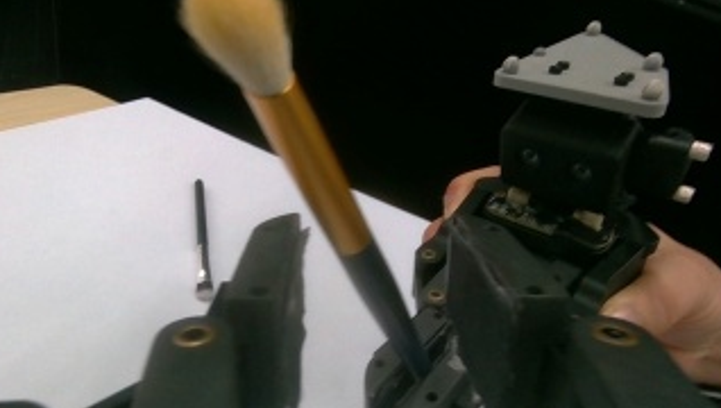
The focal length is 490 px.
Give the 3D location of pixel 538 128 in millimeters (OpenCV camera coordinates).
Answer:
(65, -28, 186)

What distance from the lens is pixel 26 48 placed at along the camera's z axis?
1206 millimetres

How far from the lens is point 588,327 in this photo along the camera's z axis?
72 mm

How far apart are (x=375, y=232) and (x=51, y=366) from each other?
0.295 metres

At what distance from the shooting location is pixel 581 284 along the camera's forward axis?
0.586 ft

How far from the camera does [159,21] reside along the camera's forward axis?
120.7cm

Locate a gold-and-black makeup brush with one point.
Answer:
(307,157)

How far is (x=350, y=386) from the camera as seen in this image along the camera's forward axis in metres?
0.285

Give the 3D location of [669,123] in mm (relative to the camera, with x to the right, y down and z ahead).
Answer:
(606, -157, 1009)

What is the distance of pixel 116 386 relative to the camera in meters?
0.227

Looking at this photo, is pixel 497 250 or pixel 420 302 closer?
pixel 497 250

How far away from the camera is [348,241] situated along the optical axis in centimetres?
9.3

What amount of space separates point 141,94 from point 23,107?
877mm

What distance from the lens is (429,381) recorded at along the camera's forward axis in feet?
0.459

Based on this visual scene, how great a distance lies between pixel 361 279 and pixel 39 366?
204mm

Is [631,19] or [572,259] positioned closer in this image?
[572,259]

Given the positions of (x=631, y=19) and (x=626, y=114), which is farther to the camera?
(x=631, y=19)

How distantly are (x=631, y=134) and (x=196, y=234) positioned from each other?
289 mm
